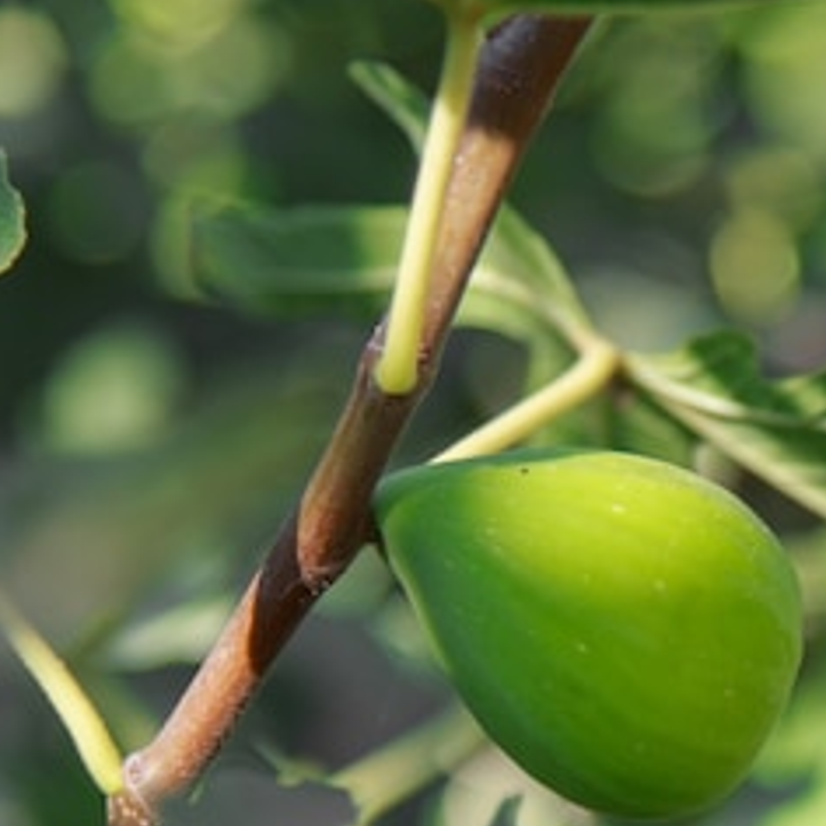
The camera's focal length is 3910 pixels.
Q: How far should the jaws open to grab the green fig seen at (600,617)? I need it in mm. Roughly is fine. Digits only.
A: 33
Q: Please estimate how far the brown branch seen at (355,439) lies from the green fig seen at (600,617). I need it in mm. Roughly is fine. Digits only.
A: 30
